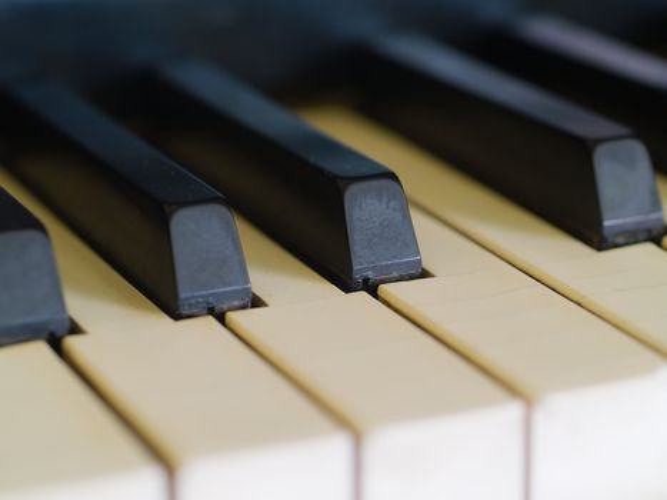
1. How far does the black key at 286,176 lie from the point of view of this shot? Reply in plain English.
36.4 cm from the camera.
